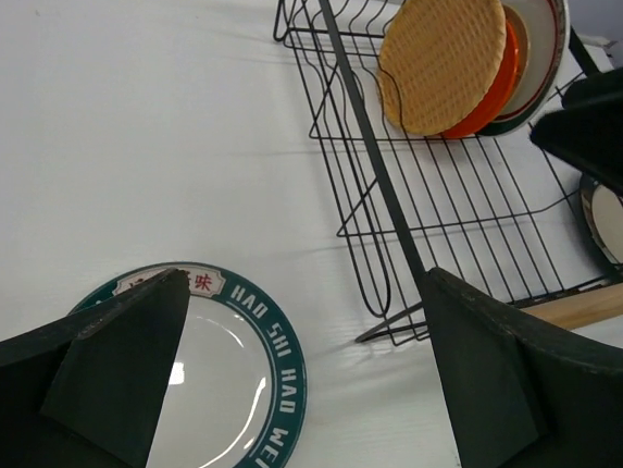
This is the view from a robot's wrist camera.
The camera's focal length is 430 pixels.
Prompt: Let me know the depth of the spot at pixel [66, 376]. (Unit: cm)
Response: 8.1 cm

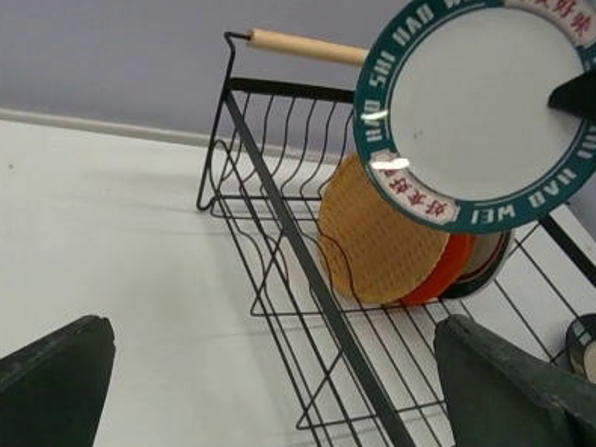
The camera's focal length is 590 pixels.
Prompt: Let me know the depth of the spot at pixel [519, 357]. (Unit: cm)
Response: 10.8 cm

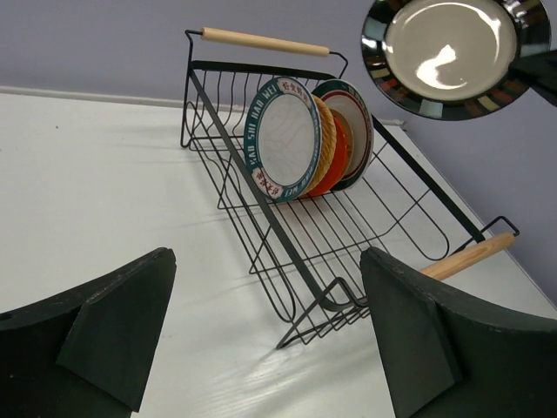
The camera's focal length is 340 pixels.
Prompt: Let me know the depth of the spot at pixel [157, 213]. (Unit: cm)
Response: 49.8 cm

